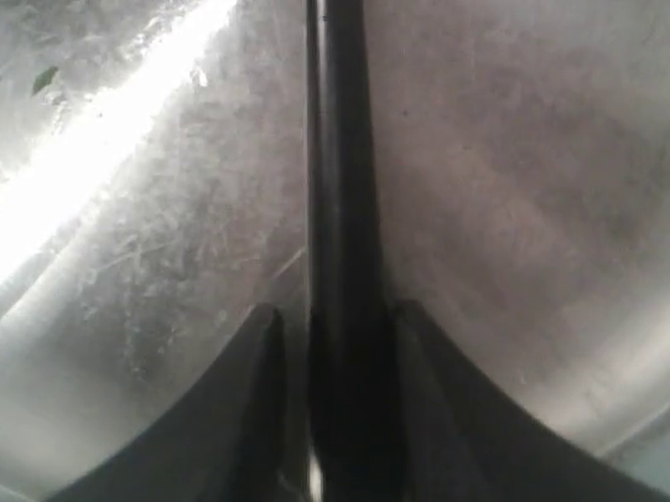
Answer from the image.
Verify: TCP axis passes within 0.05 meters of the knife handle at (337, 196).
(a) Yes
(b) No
(a) Yes

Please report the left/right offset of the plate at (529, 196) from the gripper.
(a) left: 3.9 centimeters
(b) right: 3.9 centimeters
(b) right: 3.9 centimeters

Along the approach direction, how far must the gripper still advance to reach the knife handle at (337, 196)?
1.9 centimeters

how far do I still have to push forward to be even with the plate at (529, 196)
1.7 centimeters

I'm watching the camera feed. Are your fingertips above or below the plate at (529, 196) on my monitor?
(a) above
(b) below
(b) below

